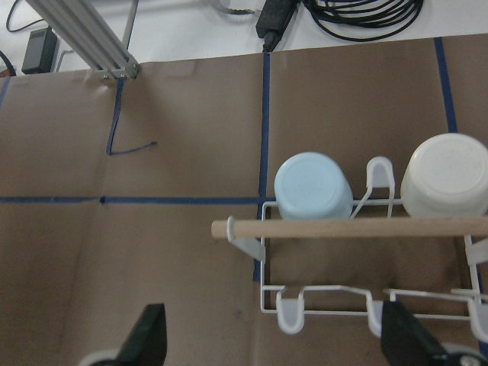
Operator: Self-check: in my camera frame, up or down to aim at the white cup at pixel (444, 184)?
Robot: up
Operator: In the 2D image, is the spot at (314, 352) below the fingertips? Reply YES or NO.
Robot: YES
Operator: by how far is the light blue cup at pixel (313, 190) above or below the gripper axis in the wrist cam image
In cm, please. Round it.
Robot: 4 centimeters up
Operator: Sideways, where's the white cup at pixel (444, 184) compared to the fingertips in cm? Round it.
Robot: 14 centimeters right
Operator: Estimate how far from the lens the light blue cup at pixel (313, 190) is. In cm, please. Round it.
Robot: around 29 centimeters
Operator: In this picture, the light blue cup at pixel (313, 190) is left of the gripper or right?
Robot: right
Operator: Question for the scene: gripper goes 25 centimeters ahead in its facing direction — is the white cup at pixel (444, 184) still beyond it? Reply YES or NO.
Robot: NO
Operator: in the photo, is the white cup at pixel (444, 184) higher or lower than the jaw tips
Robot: higher
